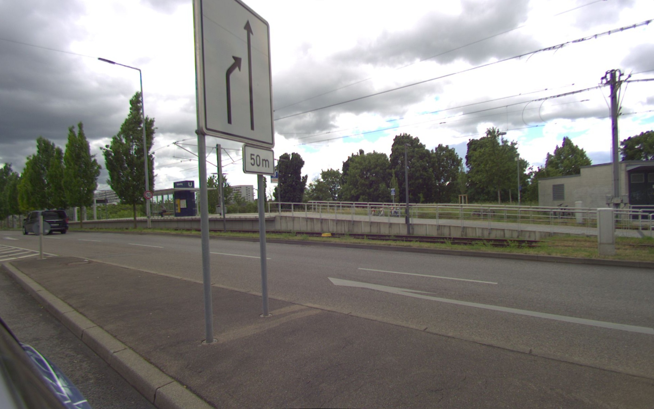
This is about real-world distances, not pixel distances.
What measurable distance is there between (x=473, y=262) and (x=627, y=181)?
70.7 feet

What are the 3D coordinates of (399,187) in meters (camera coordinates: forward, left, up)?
(44.12, -10.08, 2.01)

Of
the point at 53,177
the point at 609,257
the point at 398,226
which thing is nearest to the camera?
the point at 609,257

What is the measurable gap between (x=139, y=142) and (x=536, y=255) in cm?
2763

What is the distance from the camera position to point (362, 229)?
19785mm

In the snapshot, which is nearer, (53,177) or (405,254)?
(405,254)

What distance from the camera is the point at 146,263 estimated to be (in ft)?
32.4

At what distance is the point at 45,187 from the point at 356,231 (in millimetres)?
40065

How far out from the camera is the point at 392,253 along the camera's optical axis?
10618 mm

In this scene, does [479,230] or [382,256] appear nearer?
[382,256]

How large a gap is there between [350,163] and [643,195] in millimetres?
29732

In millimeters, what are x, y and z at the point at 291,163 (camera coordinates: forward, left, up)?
(57707, 5190, 6651)

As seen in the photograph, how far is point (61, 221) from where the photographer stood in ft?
83.7

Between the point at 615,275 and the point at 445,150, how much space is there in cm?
4387

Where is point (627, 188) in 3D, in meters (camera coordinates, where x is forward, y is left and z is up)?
(22.40, -20.13, 0.94)

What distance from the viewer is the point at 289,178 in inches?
2269

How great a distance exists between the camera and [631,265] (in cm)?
762

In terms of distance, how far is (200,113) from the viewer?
10.9ft

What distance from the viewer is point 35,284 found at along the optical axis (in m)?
6.42

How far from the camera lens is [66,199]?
3510 cm

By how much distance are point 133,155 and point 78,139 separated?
38.6ft

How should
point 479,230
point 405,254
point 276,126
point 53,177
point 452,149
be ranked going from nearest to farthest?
point 276,126
point 405,254
point 479,230
point 53,177
point 452,149

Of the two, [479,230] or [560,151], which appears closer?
[479,230]
